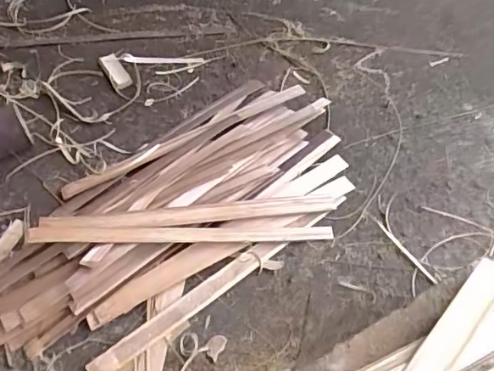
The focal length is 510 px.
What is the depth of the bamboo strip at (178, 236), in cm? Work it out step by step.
Edges: (26, 234), (332, 234)
Real size ≈ 35.2 cm
Apparent size = 332 - 26 = 306 px
Depth = focal length · real size / apparent size = 510 · 35.2 / 306 = 58.7 cm
